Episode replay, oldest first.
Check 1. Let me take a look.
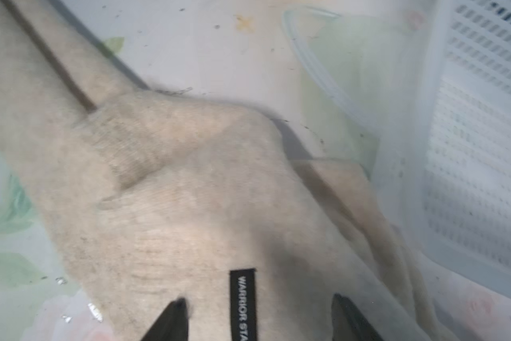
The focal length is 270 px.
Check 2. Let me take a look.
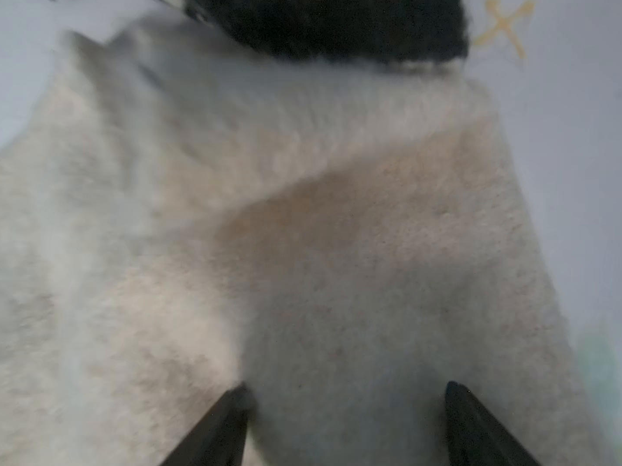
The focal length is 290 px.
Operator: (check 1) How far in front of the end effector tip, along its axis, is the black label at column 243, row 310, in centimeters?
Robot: 3.5 centimetres
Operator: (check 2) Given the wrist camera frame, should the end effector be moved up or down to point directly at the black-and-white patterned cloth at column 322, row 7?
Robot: Up
